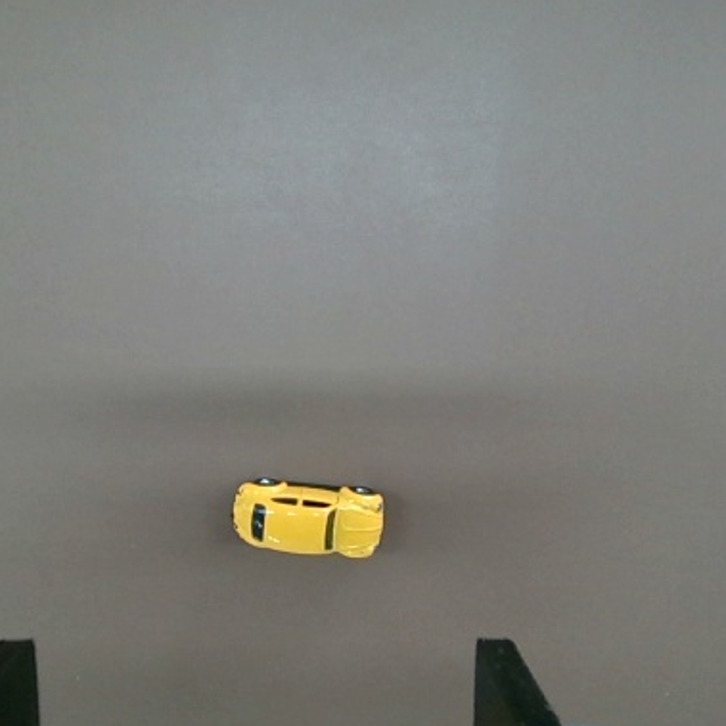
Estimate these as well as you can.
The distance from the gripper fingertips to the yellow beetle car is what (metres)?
Approximately 0.343m.
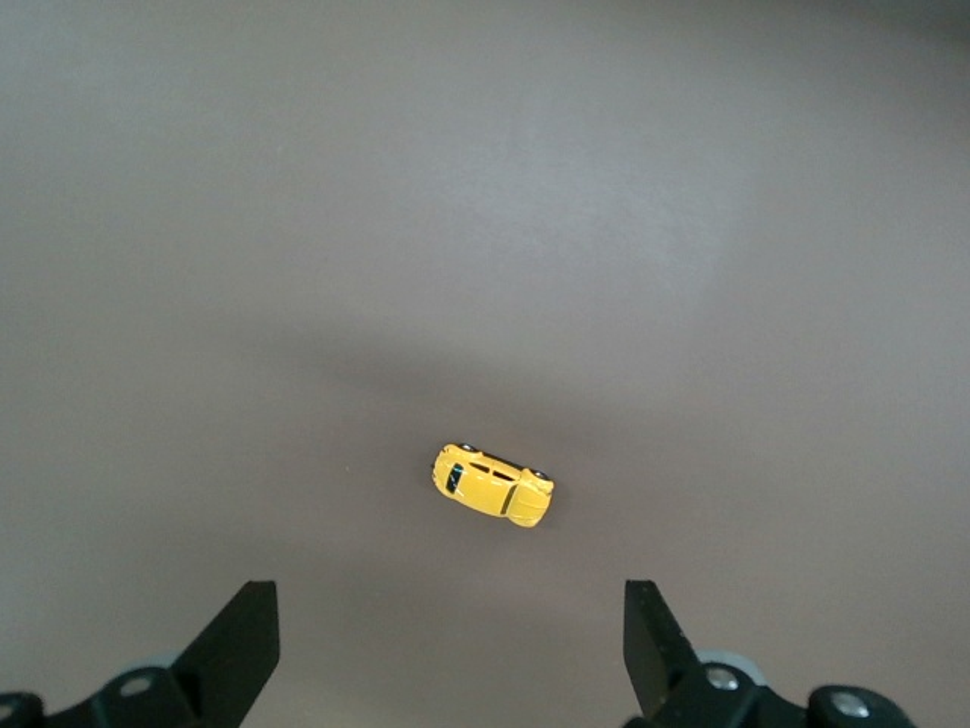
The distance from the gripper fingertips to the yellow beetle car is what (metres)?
Approximately 0.334m.
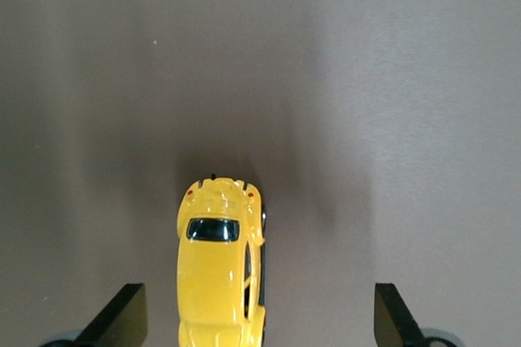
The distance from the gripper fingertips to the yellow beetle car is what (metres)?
Approximately 0.044m.
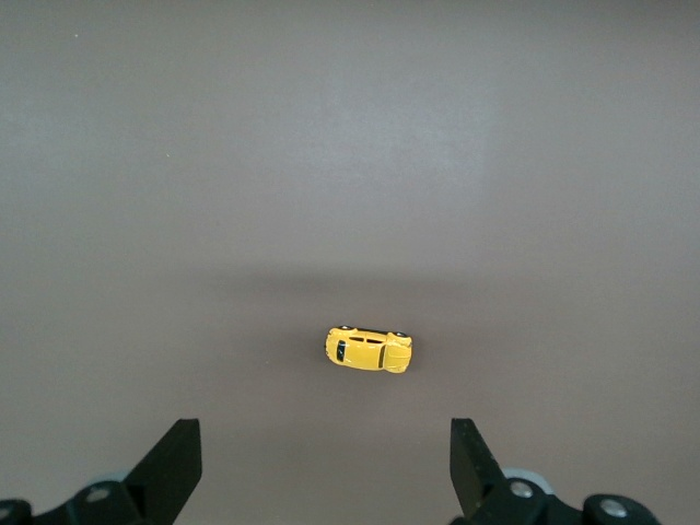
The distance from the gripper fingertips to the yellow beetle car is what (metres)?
Approximately 0.342m.
